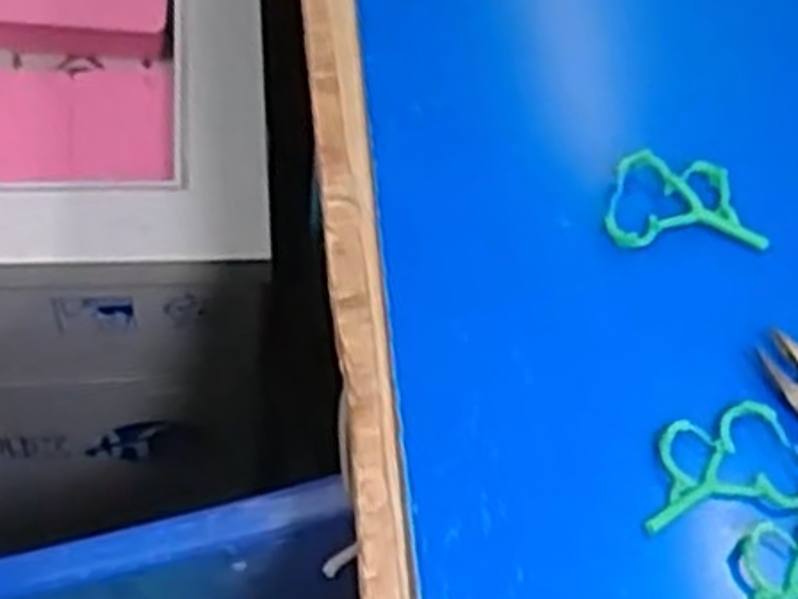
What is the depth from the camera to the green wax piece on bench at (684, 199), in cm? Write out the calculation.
Edges: (606, 234), (764, 235)
Physical size across the view ≈ 4.0 cm
Size in the image = √((764 − 606)² + (235 − 234)²) = 158 px
Focal length ≈ 1200 px
Depth = focal length × physical size ÷ size in the image = 1200 × 4.0 ÷ 158 = 30.4 cm
